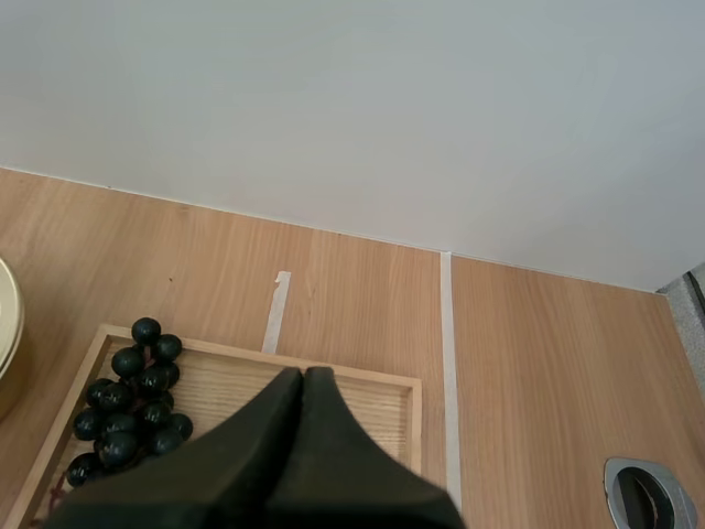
Tell me the distance between the camera and the spot at column 563, row 63. Answer: about 28 cm
In this picture, how far from the camera is the spot at column 684, row 173? Answer: about 35 cm
The spot at column 476, row 159 is less than 20 cm from camera, true? Return a boolean. Answer: false
Tell me the distance between the camera and the spot at column 650, row 66. Answer: about 27 cm
What's the distance to the spot at column 461, row 495 from the camera position? Answer: about 34 cm
i need the depth for the spot at column 589, row 175 Answer: about 36 cm
